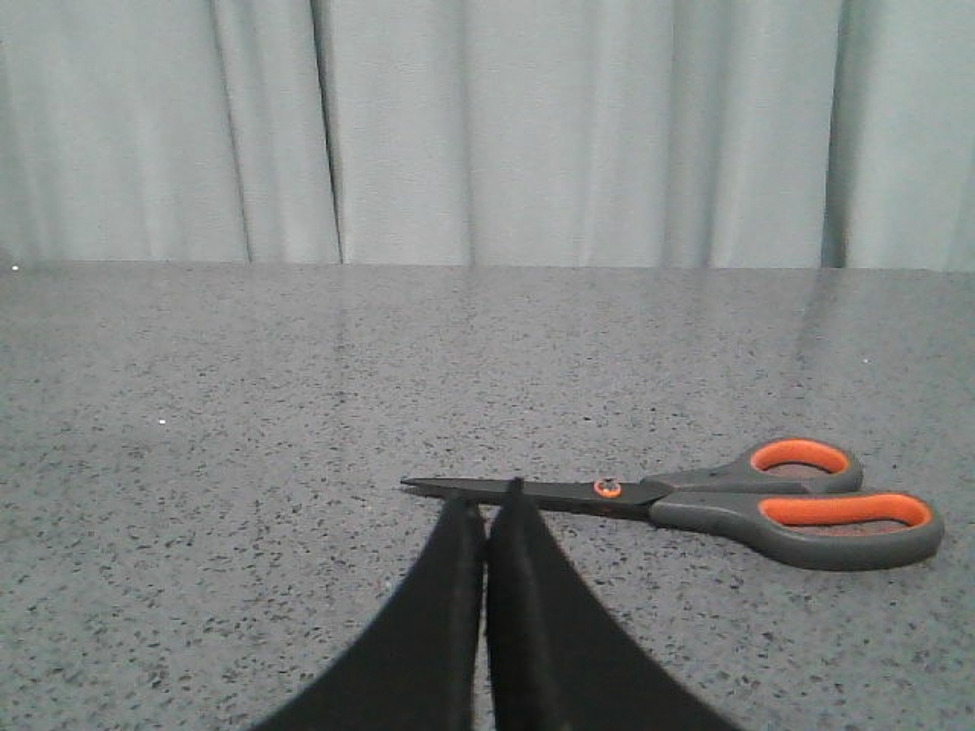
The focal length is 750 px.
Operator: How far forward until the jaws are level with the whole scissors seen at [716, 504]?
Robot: Estimated 14.2 centimetres.
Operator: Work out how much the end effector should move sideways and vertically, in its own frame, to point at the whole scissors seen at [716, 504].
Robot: Go 8.7 centimetres right and 8.5 centimetres down.
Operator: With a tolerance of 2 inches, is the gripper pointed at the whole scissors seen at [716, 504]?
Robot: no
